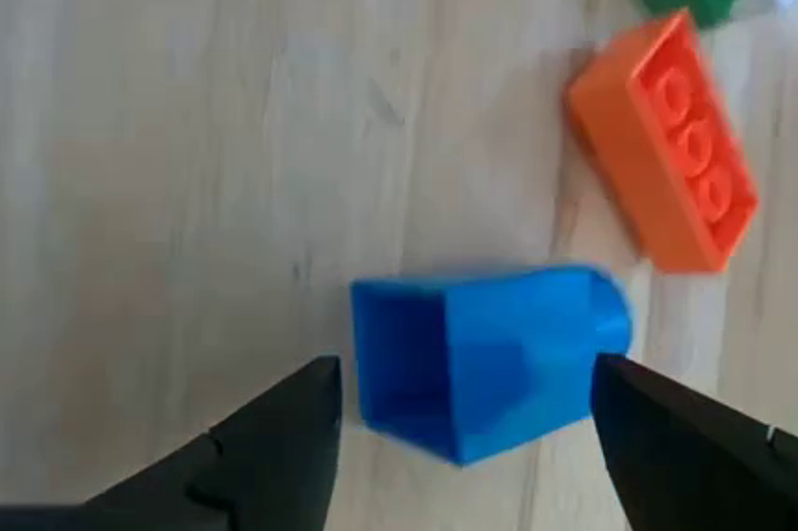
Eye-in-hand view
The sideways and vertical offset from the gripper's axis to the blue block @ 487,372 is 4 mm to the right and 1 mm up.
